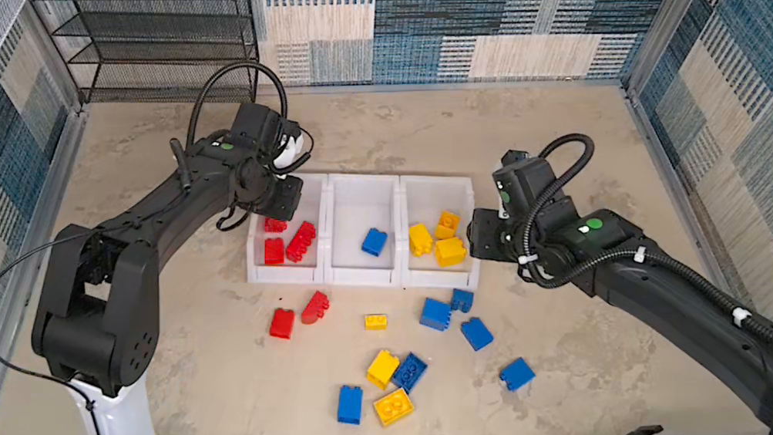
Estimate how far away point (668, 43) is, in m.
1.150
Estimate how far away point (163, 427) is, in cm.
82.1
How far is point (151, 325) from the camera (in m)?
0.531
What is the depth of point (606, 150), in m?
1.133
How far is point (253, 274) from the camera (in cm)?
92.2
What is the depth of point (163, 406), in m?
0.839
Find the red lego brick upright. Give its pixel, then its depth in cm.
(282, 322), 92.2 cm
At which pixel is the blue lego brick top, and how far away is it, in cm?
(461, 299), 90.9 cm
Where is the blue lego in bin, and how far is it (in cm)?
(374, 242), 99.5 cm
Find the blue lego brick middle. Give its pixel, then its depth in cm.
(477, 336), 89.3 cm
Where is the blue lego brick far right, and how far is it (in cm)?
(517, 373), 85.5 cm
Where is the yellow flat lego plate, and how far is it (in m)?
(394, 407), 0.821 m
